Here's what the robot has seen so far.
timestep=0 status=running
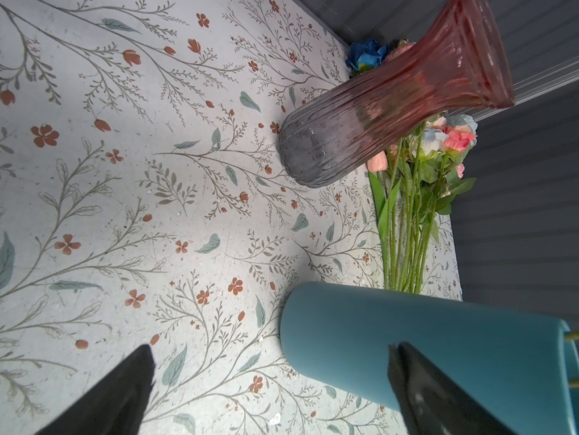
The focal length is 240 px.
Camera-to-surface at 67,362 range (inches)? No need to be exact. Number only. 6
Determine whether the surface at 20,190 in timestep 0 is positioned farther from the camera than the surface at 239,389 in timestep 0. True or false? false
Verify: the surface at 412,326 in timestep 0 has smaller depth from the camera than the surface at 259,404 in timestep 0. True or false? true
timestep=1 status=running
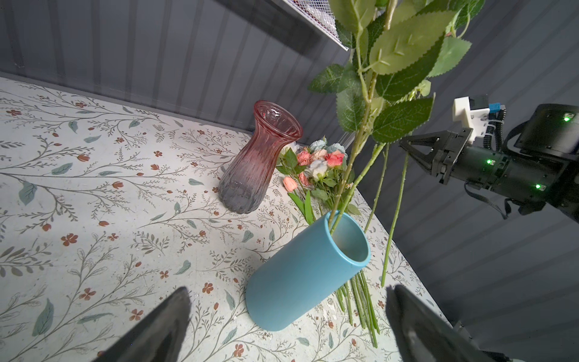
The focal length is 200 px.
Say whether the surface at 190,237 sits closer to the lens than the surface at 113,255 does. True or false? false
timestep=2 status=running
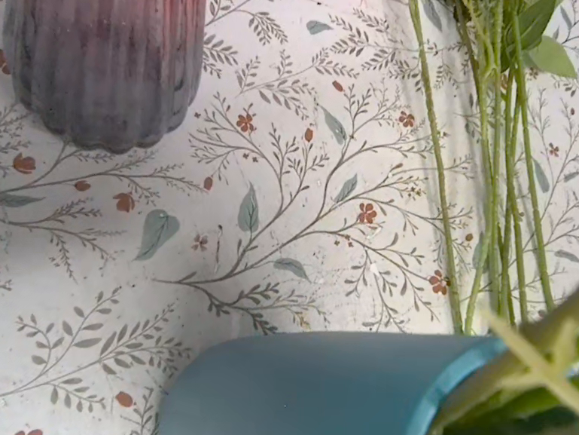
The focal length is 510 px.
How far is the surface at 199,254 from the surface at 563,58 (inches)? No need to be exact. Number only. 15
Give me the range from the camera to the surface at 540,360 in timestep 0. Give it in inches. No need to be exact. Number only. 5
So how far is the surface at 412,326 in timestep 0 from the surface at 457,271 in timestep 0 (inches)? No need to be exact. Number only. 26
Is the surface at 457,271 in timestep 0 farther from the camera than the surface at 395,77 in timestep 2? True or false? true
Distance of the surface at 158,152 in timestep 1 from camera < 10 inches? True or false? false
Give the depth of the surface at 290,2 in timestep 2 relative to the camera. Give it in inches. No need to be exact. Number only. 16
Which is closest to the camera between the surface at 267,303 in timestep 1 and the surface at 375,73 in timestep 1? surface at 375,73 in timestep 1
